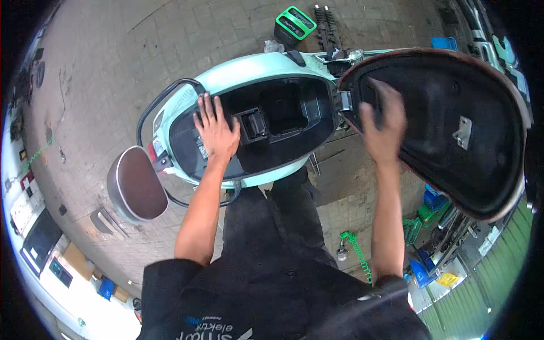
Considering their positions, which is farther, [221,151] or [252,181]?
[252,181]

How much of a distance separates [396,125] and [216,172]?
1.332 ft

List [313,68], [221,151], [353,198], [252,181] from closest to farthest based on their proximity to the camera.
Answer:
[221,151], [252,181], [313,68], [353,198]

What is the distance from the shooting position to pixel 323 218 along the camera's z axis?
1.689 m

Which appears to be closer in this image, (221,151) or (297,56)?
(221,151)

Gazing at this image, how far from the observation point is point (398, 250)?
0.267 meters

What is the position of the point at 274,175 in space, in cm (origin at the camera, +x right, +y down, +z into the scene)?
(1.4, 2.6, 63.1)

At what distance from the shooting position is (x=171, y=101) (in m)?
0.497

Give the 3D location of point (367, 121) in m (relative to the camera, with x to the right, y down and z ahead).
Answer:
(0.172, -0.084, 0.271)

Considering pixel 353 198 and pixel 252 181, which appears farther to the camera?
pixel 353 198

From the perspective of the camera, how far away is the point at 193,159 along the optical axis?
1.647 ft

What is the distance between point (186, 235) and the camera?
0.919ft

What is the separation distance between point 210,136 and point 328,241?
1924mm

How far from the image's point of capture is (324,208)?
5.313ft

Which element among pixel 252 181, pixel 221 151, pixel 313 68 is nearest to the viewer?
pixel 221 151

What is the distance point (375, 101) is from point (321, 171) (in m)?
1.165

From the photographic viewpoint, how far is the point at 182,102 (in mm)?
462

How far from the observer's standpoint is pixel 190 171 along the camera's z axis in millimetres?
525

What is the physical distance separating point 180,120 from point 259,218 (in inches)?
15.05

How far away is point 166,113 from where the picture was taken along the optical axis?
0.501 m

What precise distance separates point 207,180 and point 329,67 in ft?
2.386

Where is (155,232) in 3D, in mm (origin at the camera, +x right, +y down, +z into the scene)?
(-1421, 795, 1714)

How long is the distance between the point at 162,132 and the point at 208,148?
0.725 ft
